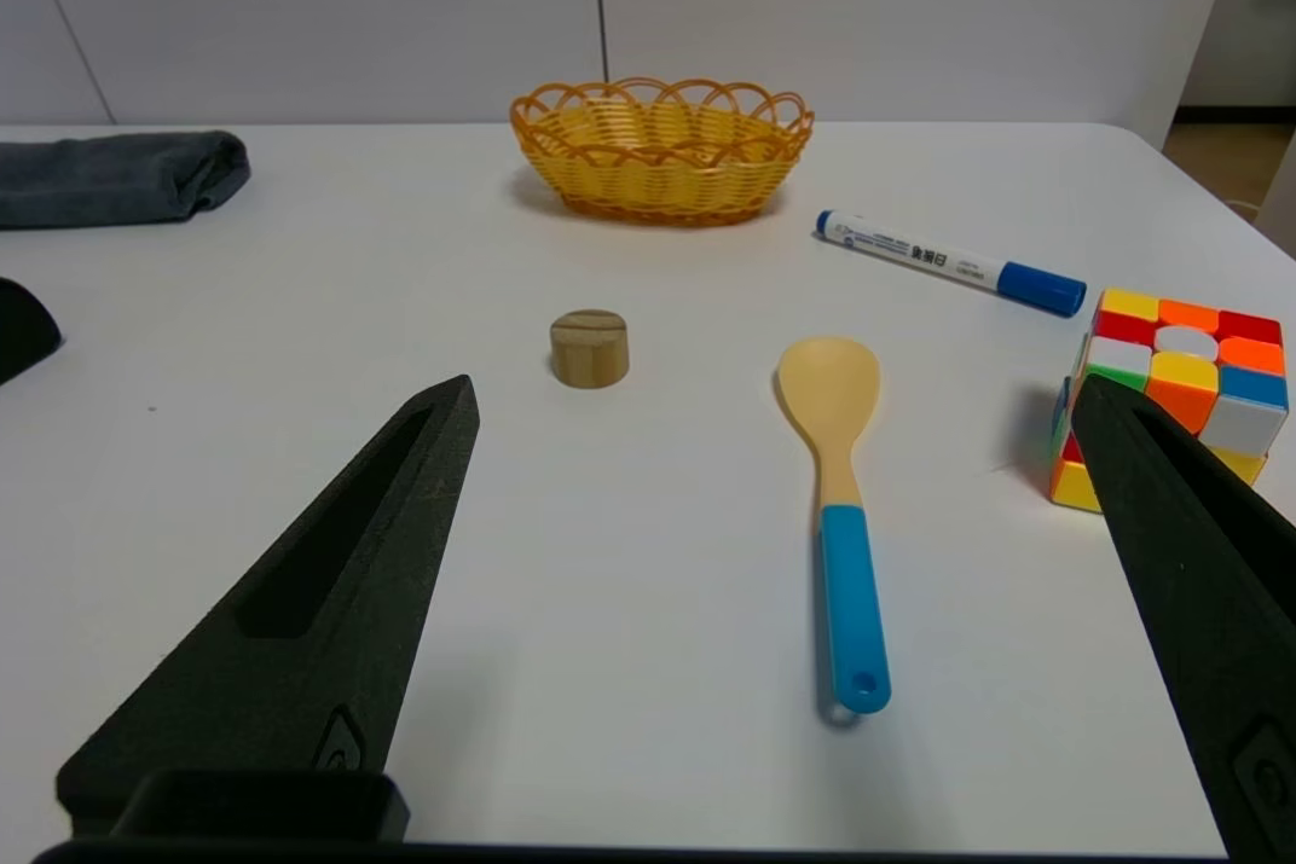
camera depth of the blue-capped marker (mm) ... 396
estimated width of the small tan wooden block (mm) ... 32
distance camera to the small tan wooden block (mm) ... 319
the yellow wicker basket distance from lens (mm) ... 481
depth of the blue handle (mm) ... 223
